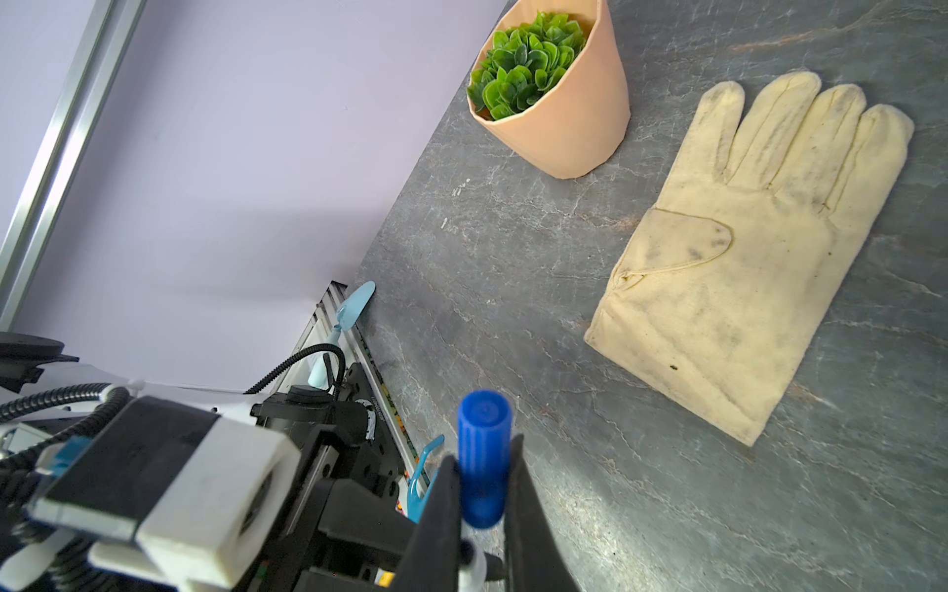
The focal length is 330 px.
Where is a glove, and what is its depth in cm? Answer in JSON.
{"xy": [745, 243], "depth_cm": 24.7}
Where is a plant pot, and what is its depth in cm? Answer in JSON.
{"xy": [568, 134], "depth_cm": 29.6}
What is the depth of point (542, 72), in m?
0.28
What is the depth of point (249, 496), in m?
0.09
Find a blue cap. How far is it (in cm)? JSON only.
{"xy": [485, 418], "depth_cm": 7.8}
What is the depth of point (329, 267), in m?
0.67
